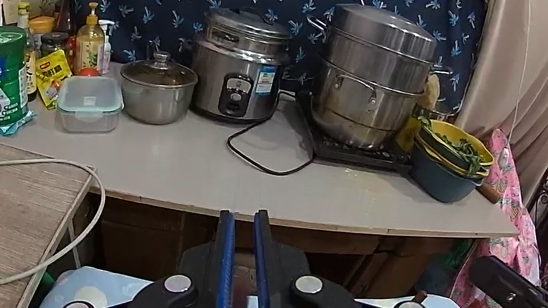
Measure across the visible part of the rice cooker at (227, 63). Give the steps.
Actual size ≈ 22.7 cm
Opposite edges: (193, 59), (282, 70)
Apparent size = √((282 - 193)² + (70 - 59)²) = 90 px
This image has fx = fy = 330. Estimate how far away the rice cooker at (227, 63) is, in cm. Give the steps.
Distance = focal length × actual size / apparent size = 330 × 22.7 / 90 = 83.2 cm
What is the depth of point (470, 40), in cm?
94.0
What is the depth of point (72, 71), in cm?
83.9
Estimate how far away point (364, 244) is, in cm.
77.9
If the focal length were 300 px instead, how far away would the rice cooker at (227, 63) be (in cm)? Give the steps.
Distance = focal length × actual size / apparent size = 300 × 22.7 / 90 = 75.7 cm
